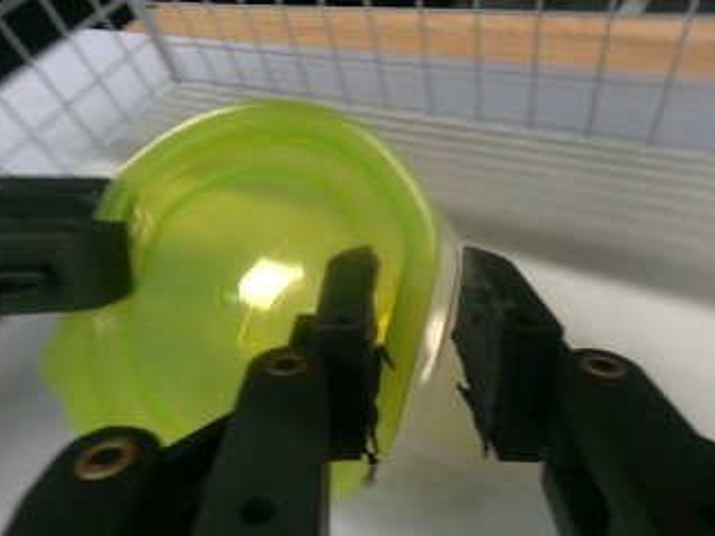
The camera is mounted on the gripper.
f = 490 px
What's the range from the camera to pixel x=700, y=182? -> 18.8 cm.
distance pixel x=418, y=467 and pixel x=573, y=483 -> 10.3 cm.
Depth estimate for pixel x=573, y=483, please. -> 6.5 cm.
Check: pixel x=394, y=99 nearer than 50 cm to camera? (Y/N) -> Y.
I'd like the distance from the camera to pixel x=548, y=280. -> 17.7 cm.
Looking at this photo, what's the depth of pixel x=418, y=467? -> 16.0 cm.
